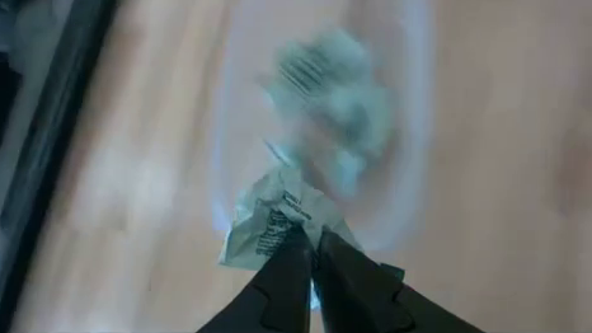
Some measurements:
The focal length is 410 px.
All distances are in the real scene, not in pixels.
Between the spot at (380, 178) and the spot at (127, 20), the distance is 26.9cm.
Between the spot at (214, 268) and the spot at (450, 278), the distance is 12.7cm.
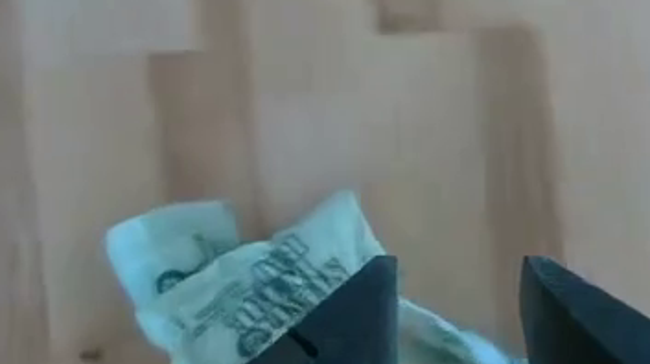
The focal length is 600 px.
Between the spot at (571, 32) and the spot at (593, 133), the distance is 2.7cm.
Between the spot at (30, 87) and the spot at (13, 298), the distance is 5.2cm.
